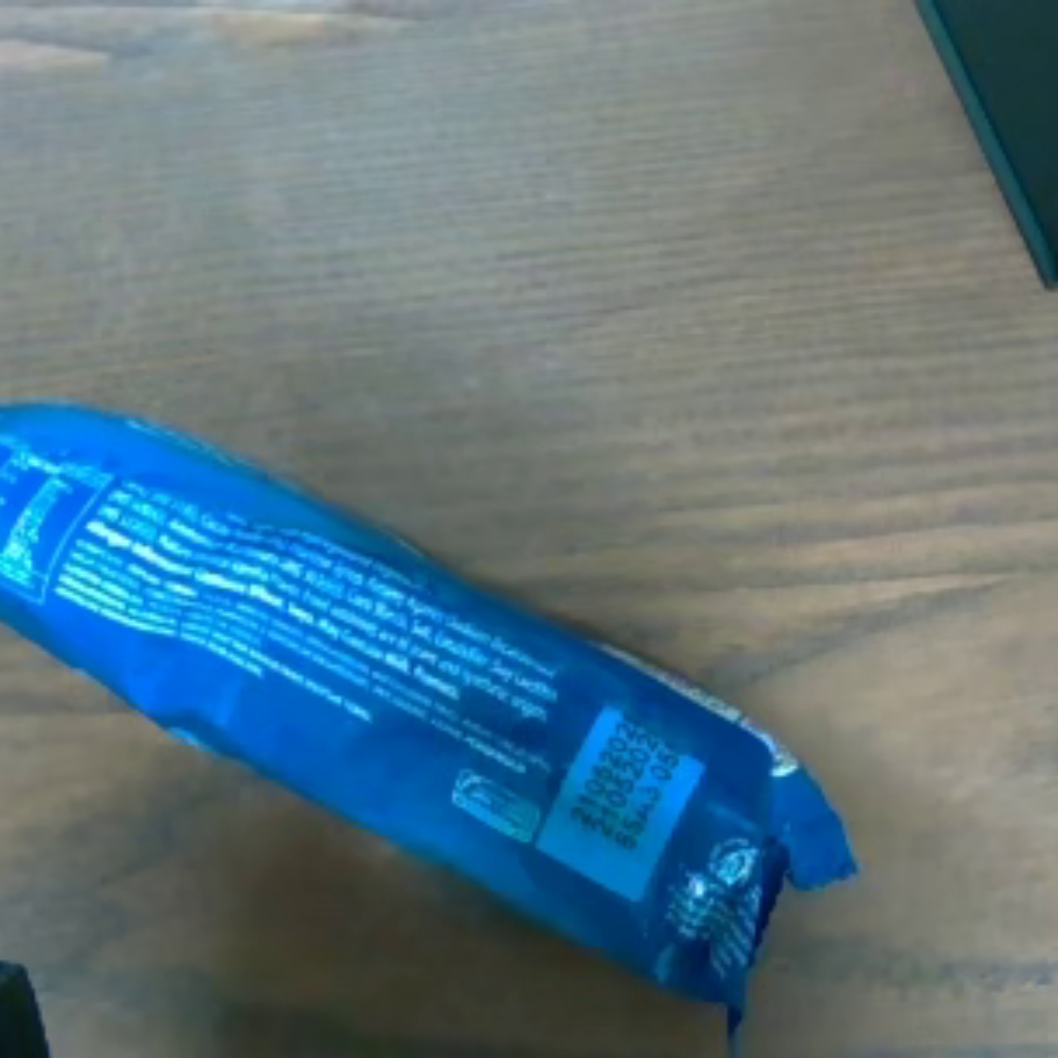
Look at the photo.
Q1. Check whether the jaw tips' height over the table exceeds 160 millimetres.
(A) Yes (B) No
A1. (B)

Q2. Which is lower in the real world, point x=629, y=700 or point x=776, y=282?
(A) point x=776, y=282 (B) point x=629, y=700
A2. (A)

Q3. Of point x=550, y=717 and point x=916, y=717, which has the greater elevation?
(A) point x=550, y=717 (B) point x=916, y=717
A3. (A)

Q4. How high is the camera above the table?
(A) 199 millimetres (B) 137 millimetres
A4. (A)

